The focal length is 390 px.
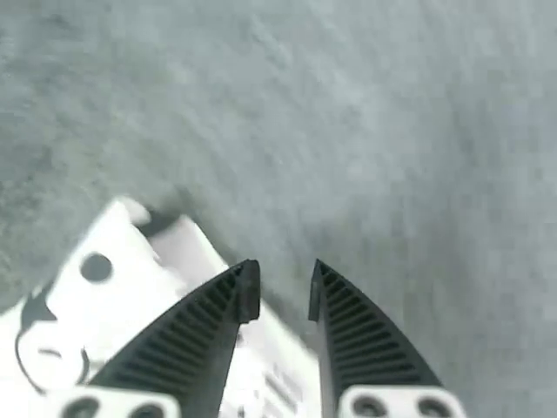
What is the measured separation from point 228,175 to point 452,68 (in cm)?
11.0

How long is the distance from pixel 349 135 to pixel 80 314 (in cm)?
13.5

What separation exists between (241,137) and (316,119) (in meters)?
0.033

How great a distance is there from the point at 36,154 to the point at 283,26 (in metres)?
0.113

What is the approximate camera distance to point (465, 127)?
18.0 centimetres

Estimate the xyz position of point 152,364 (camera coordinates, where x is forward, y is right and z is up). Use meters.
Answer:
(0.086, -0.027, -0.034)

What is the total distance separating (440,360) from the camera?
0.628 feet

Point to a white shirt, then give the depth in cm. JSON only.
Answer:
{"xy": [130, 295], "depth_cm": 16.2}

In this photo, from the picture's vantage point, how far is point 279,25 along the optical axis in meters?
0.164

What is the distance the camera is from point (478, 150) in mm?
183

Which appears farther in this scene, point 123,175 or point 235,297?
point 123,175

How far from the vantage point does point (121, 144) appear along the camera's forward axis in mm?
162

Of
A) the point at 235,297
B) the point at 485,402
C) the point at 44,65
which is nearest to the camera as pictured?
the point at 235,297

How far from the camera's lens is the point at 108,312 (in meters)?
0.162

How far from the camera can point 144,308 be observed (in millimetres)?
163

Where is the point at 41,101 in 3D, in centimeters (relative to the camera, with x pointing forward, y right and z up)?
(15.8, -9.4, 4.2)

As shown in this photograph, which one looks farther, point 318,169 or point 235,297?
point 318,169

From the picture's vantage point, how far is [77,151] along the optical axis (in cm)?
16.1
